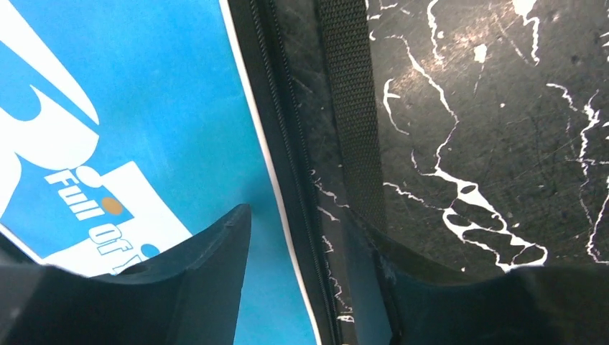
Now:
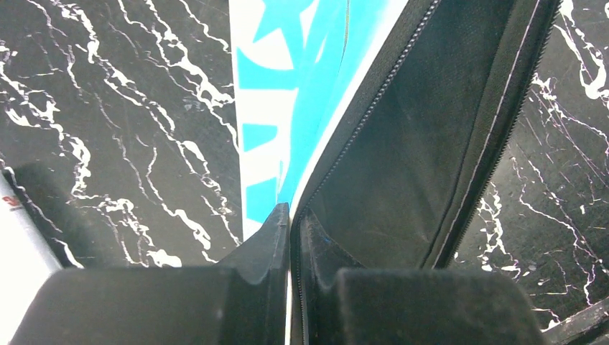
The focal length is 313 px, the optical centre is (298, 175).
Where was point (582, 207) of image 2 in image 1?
out of view
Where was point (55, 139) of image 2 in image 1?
out of view
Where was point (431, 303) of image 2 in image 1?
on the gripper
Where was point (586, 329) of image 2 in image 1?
out of view
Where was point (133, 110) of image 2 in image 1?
out of view
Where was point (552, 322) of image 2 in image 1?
out of view
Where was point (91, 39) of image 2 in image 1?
out of view
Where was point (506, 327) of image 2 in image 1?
on the gripper
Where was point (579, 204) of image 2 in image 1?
out of view
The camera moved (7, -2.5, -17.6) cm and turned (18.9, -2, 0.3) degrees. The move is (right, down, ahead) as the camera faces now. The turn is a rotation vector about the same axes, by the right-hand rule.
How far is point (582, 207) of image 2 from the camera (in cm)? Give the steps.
In image 1: out of view, so can't triangulate
Estimated depth ~ 28.4 cm
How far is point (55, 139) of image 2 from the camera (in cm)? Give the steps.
In image 1: out of view, so can't triangulate
Estimated depth ~ 32.7 cm
